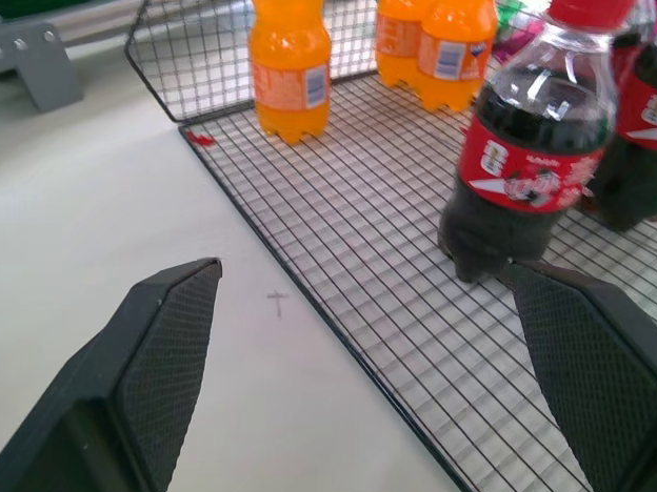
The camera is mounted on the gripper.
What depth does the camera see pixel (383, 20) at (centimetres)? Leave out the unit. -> 38.1
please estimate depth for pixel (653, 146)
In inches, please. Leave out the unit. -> 9.4
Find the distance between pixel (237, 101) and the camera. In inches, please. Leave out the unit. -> 15.4
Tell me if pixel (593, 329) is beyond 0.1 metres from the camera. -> No
